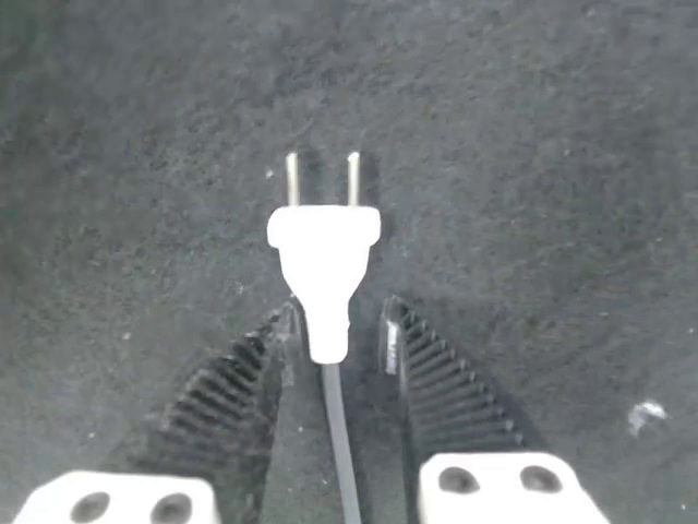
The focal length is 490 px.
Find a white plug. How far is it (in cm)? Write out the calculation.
Location: (323, 242)
Opposite edges: (268, 238), (366, 265)
Size in the image = sqrt((366 - 268)^2 + (265 - 238)^2) = 102 px
True size: about 2.4 cm
Depth = focal length * true size / size in the image = 490 * 2.4 / 102 = 11.5 cm
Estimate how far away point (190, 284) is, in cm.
12.1
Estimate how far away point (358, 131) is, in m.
0.110
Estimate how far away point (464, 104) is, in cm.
11.0
